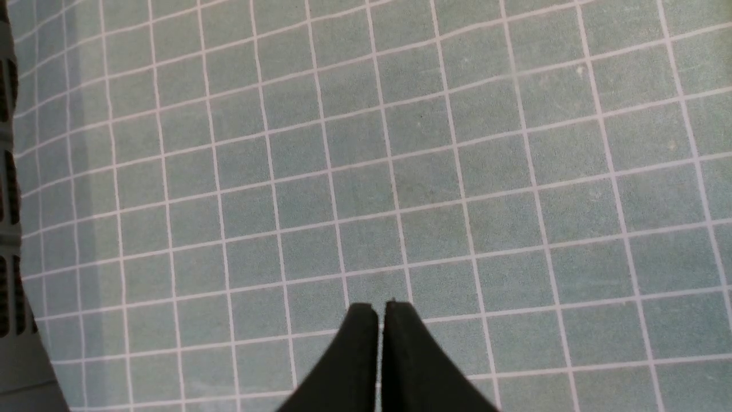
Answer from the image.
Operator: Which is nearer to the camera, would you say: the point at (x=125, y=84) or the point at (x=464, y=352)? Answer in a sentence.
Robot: That's the point at (x=464, y=352).
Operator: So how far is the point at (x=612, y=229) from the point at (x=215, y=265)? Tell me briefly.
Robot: 28.5cm or so.
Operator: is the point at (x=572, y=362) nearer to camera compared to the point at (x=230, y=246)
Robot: Yes
